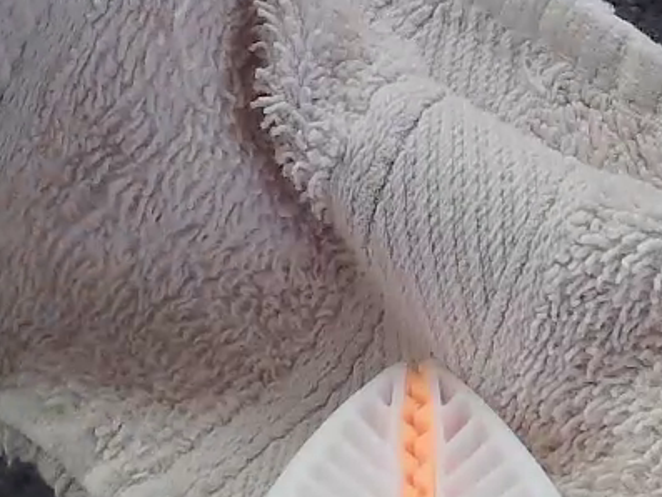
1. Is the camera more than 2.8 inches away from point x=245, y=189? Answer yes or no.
yes
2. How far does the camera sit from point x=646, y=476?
About 4.4 inches.
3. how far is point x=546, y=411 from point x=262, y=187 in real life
Somewhere around 1.9 inches.
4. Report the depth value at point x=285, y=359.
5.1 inches from the camera.
